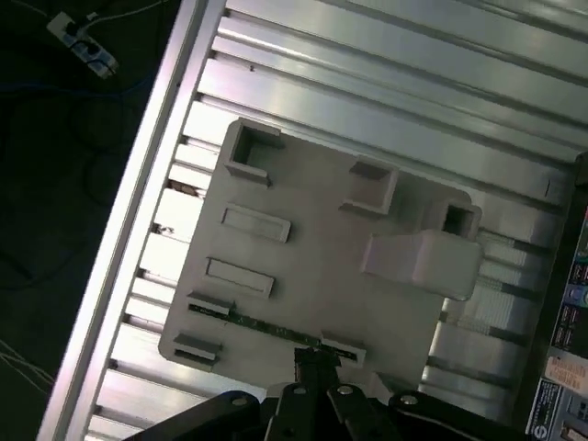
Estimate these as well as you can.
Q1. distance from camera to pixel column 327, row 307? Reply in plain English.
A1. Pixel column 327, row 307 has a depth from the camera of 30.2 centimeters.

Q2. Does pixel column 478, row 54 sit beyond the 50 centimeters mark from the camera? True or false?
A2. False

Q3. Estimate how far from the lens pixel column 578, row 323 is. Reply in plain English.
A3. The distance from the camera to pixel column 578, row 323 comes out to 27.6 centimeters.

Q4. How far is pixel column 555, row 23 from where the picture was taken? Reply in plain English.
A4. Along the camera's viewing axis, pixel column 555, row 23 is 32.5 centimeters out.

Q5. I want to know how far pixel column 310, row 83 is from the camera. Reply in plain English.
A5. Looking through the camera, pixel column 310, row 83 is about 31.9 centimeters away.

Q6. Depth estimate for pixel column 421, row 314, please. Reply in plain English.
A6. Pixel column 421, row 314 sits 30.6 centimeters from the camera.

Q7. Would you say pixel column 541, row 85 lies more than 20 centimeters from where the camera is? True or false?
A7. True

